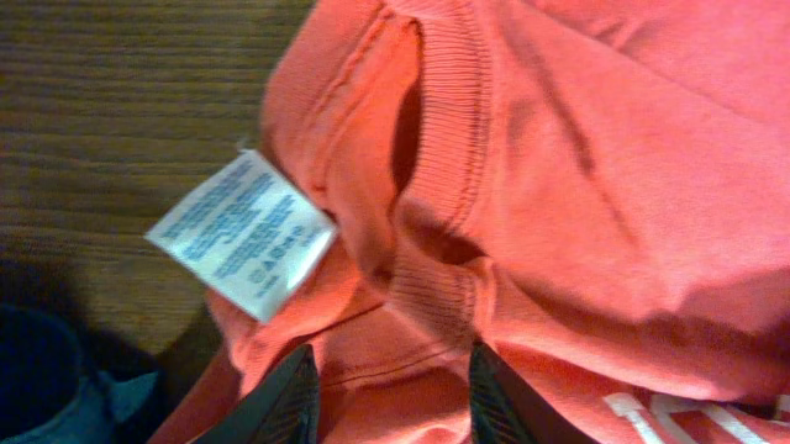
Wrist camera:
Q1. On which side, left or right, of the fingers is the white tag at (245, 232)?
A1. left

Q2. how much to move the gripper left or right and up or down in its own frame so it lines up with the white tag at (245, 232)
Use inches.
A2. 1.5 left and 1.0 up

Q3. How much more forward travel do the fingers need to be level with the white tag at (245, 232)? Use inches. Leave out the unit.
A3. 0.8

